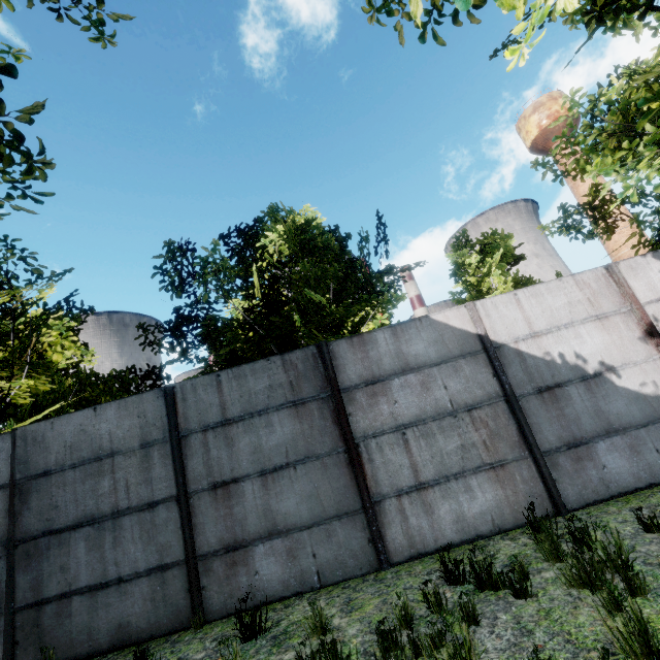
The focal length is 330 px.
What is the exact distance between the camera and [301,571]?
5105 mm

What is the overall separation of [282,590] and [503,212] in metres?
91.7

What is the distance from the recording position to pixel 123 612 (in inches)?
199

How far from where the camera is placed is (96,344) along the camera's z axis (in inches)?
2933

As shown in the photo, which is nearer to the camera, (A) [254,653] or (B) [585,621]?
(B) [585,621]

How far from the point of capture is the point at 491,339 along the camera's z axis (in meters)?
6.11

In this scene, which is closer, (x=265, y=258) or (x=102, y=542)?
(x=102, y=542)

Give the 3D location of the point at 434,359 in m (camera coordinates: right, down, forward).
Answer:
(1.92, 0.54, 6.04)

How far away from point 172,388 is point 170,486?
1.63 meters

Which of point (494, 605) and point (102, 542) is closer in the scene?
point (494, 605)

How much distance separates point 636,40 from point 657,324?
528 cm

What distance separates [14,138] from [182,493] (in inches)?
200

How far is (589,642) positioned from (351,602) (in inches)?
107

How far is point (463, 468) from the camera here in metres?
5.45

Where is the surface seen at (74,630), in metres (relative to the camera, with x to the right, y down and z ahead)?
(-3.88, 4.57, 5.02)

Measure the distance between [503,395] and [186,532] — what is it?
18.9 feet

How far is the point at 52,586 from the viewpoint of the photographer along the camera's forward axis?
520 centimetres

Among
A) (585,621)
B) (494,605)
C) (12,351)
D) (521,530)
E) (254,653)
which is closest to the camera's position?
(585,621)

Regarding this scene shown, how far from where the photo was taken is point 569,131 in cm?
5025

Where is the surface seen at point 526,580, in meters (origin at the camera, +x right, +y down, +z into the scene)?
(2.03, 2.59, 3.42)

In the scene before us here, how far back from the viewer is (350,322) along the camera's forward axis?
33.9 feet

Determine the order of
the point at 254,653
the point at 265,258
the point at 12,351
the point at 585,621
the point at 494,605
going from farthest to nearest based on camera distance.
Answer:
the point at 265,258, the point at 12,351, the point at 254,653, the point at 494,605, the point at 585,621

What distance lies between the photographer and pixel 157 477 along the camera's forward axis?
18.3 feet
